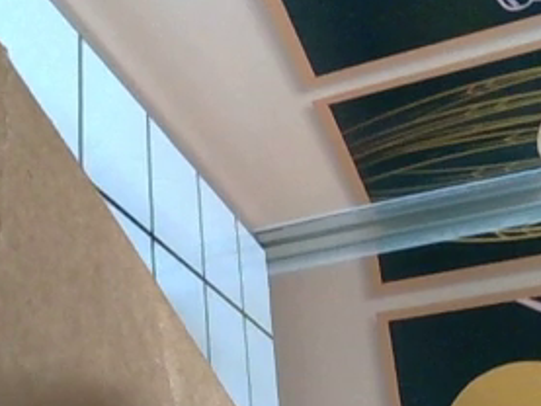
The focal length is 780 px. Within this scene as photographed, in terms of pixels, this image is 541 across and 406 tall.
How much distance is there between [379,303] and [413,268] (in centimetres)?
5.1

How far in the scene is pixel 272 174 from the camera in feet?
2.533

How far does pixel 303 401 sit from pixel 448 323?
0.557ft

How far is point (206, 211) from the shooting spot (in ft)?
2.162

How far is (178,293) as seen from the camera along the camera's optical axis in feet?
1.821

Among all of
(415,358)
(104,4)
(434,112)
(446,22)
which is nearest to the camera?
(104,4)

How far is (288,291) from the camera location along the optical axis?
2.900 ft

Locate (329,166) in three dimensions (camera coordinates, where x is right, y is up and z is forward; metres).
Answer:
(0.054, 0.033, 0.770)

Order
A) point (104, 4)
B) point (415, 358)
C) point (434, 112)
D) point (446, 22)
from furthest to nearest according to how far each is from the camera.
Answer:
point (415, 358), point (434, 112), point (446, 22), point (104, 4)

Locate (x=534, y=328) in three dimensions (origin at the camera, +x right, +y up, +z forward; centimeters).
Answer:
(25.8, -12.7, 79.9)

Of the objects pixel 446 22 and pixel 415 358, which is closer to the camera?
pixel 446 22

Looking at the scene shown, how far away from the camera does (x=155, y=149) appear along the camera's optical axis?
0.574 meters

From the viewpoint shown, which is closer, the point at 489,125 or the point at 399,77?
the point at 399,77

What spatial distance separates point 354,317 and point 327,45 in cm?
35.1

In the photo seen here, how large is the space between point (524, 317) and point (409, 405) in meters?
0.143

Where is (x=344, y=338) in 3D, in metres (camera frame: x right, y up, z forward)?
(0.079, -0.147, 0.844)

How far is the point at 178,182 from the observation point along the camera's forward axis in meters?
0.607

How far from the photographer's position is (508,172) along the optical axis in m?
0.822

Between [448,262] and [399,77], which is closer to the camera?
[399,77]

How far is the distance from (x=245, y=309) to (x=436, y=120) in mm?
236

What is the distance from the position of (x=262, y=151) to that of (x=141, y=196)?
0.218 metres

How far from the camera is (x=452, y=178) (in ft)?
2.700

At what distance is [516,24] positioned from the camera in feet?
1.993
